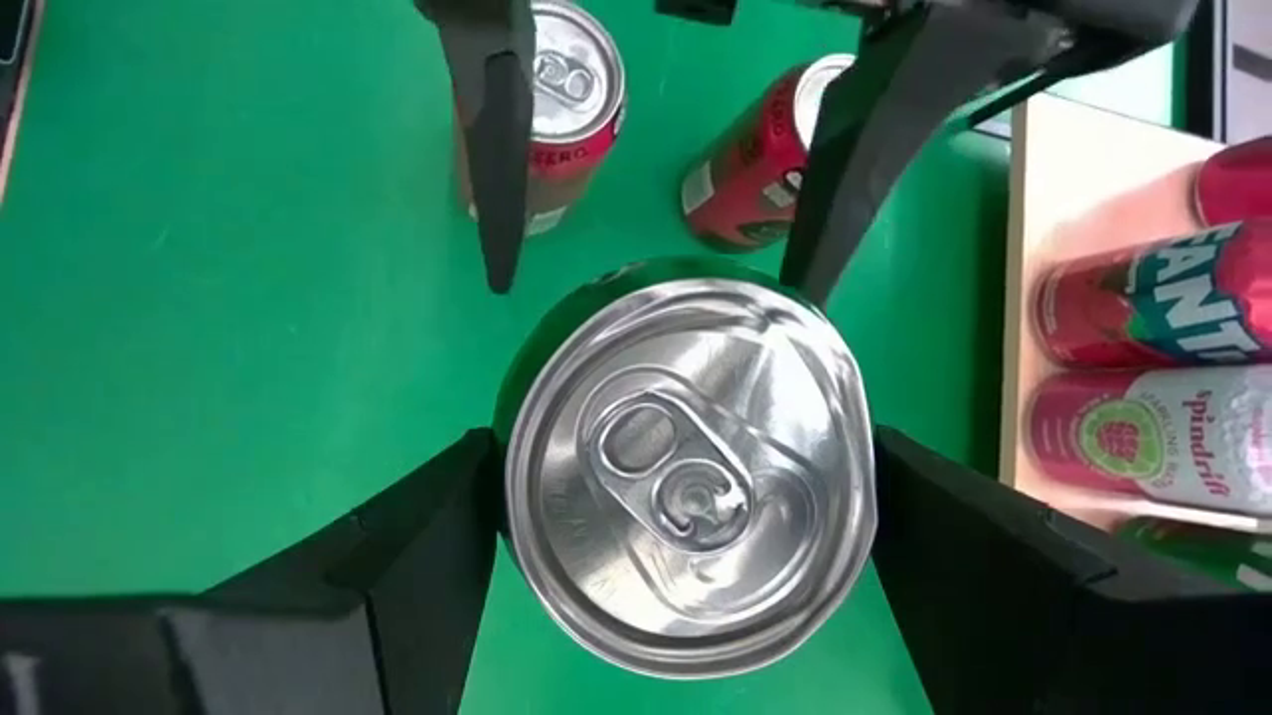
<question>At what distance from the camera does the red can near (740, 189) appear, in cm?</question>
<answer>30.0 centimetres.</answer>
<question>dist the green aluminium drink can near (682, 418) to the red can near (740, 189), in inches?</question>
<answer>Straight line: 9.2 inches.</answer>
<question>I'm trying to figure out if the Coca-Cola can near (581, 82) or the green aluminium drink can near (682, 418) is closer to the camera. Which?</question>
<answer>The green aluminium drink can is nearer.</answer>
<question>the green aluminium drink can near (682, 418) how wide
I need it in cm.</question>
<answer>It's about 5.1 centimetres across.</answer>
